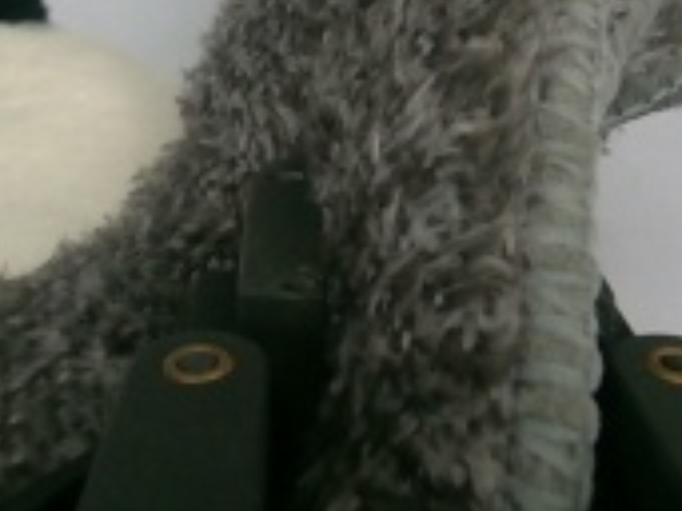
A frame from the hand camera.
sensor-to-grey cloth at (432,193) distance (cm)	7
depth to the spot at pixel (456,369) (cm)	7
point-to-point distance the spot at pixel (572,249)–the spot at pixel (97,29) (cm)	17
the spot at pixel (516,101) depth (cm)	7
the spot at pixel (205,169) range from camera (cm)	11
